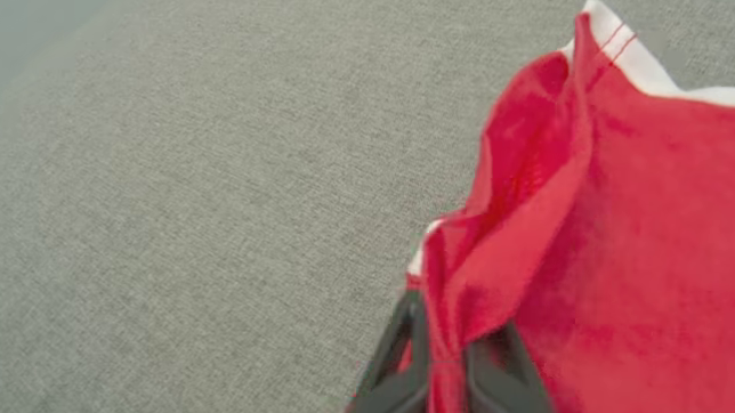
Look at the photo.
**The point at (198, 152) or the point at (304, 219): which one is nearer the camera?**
The point at (304, 219).

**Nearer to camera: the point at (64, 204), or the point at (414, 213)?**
The point at (414, 213).

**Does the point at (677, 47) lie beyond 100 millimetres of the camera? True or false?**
True.

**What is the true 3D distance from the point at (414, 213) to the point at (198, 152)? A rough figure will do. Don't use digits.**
One hundred twenty-one millimetres.

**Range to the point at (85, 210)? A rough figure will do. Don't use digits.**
Two hundred seventy-five millimetres.

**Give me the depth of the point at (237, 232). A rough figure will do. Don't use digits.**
Two hundred twenty-seven millimetres.

